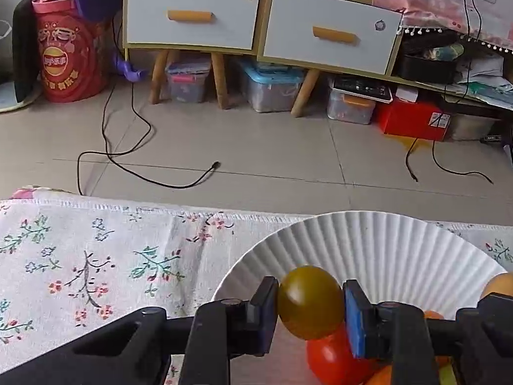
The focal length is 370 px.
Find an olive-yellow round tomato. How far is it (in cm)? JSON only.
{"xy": [311, 307], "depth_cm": 14.1}
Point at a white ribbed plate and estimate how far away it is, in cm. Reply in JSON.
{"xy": [407, 260], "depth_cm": 23.5}
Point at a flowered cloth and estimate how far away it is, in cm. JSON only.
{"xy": [47, 266], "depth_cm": 20.4}
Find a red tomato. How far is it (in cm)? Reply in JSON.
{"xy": [330, 358], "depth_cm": 16.0}
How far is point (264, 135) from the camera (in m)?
0.993
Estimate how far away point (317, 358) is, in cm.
16.3
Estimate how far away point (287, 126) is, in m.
1.052
